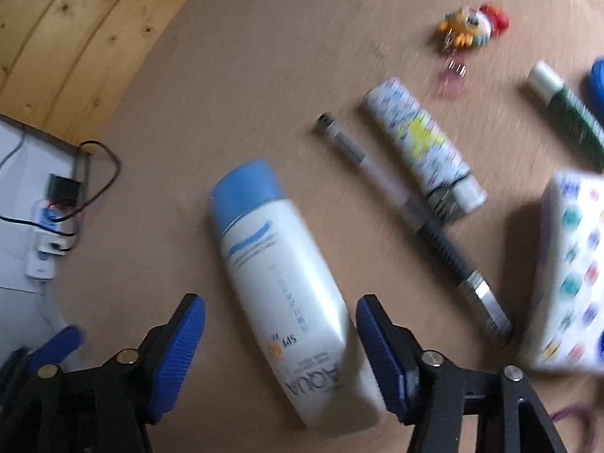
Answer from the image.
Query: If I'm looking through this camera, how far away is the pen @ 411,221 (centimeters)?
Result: around 12.8 centimeters
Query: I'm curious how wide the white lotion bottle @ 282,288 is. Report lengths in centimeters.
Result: around 4.4 centimeters
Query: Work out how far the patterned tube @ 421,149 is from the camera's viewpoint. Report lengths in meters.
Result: around 0.123 meters
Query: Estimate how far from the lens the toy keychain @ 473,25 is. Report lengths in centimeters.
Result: around 11.0 centimeters
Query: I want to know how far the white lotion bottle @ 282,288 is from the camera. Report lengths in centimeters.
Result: around 12.0 centimeters
